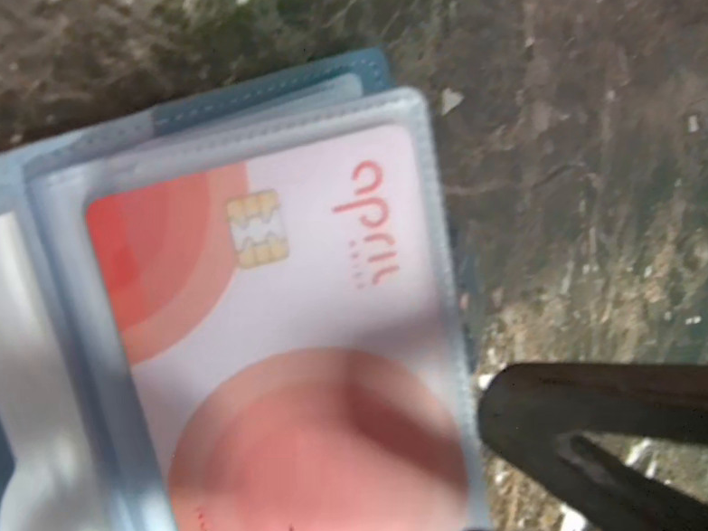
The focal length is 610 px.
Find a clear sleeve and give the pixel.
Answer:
[269, 291]

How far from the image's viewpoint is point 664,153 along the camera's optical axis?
0.244 meters

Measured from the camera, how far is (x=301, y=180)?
0.297ft

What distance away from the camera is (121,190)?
0.287 feet

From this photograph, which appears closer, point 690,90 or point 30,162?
point 30,162

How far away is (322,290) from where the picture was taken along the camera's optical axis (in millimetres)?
95

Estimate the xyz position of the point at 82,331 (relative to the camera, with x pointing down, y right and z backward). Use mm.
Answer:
(10, -43, -92)

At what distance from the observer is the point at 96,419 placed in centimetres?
9.7

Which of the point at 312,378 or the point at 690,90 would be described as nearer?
the point at 312,378

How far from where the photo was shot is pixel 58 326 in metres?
0.092

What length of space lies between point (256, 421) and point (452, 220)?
0.086 meters

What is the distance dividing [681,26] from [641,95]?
0.038m

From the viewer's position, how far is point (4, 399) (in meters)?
0.088

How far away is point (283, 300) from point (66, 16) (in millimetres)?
56

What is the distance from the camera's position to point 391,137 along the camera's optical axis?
0.298 feet

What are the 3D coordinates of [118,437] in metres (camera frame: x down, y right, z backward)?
(0.026, -0.039, -0.097)

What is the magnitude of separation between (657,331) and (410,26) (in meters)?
0.171

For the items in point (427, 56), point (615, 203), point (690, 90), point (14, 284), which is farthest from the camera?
point (690, 90)
